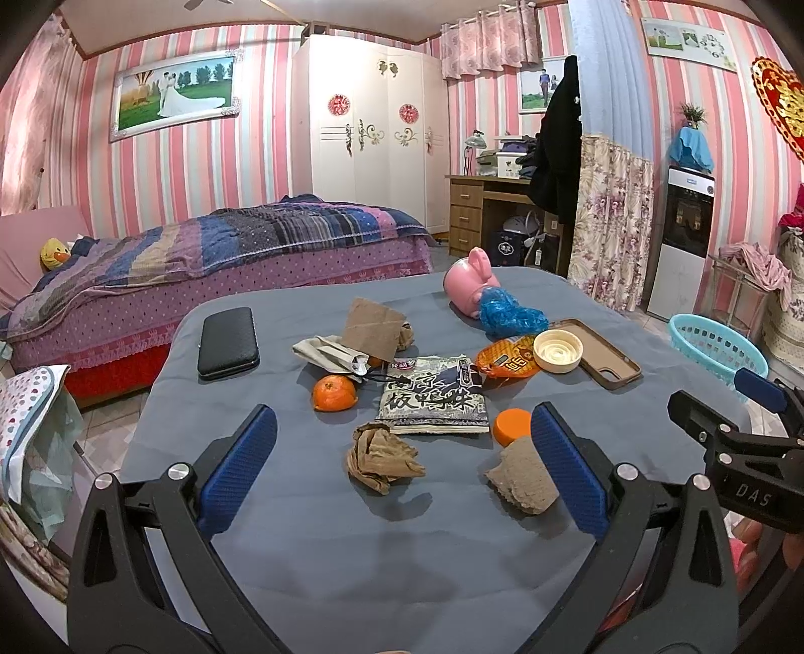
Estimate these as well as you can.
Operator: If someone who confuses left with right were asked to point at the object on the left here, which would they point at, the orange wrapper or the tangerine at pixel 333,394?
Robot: the orange wrapper
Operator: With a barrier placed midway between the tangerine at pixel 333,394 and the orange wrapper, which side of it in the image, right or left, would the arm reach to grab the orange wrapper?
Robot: right
